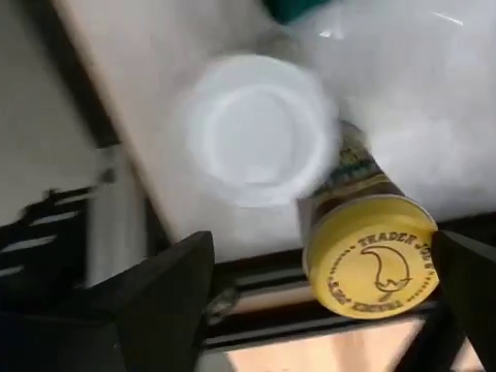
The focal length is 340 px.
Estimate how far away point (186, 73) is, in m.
0.19
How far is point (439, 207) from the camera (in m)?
0.23
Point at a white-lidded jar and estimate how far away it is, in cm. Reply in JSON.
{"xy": [262, 135], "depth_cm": 9.5}
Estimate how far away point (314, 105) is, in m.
0.10
